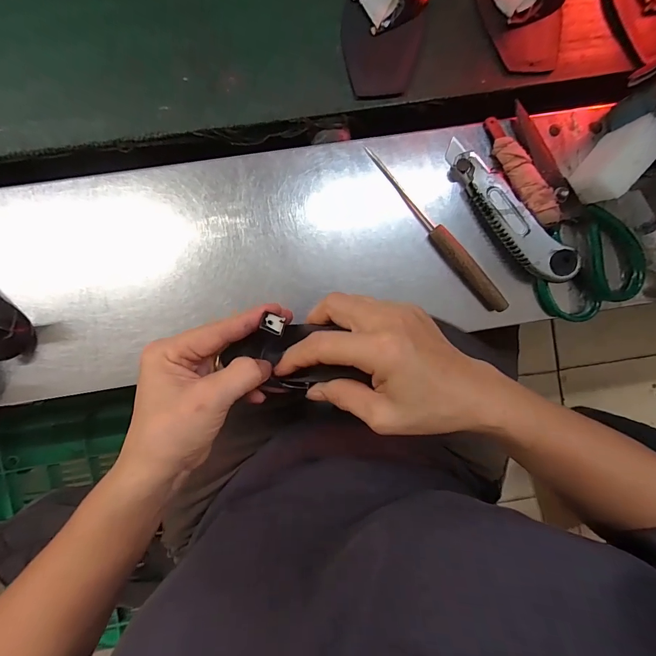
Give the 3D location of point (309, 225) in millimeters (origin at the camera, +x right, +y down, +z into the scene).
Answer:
(-18, -98, 348)

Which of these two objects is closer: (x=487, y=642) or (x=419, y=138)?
(x=487, y=642)

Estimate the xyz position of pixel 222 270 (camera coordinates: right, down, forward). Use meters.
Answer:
(-0.099, -0.054, 0.343)

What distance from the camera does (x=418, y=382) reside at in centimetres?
21.8

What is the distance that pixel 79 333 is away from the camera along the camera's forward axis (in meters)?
0.343

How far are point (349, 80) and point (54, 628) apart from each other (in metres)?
0.486

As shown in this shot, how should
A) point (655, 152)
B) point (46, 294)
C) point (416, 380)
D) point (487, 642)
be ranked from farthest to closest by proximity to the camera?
point (46, 294) > point (655, 152) > point (416, 380) > point (487, 642)

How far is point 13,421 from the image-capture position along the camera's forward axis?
0.615 m

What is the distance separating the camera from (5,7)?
14.23 inches

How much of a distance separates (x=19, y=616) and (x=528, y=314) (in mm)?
458

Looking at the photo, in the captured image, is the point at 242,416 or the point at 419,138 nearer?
the point at 419,138

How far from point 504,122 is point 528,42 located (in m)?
0.096

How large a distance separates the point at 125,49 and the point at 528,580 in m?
0.525

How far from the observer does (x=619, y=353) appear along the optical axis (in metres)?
1.352

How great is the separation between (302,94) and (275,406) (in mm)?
319

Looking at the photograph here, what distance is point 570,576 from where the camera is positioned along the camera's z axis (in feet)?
0.575

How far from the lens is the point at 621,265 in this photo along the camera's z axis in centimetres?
37.1

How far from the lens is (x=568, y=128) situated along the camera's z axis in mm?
357

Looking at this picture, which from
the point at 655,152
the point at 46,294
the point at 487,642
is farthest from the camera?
the point at 46,294

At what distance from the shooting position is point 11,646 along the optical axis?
21.4 centimetres

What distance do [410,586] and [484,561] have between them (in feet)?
0.127

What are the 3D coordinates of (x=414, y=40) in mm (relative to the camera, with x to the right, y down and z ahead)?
(85, -282, 360)

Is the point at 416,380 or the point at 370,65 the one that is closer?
the point at 416,380
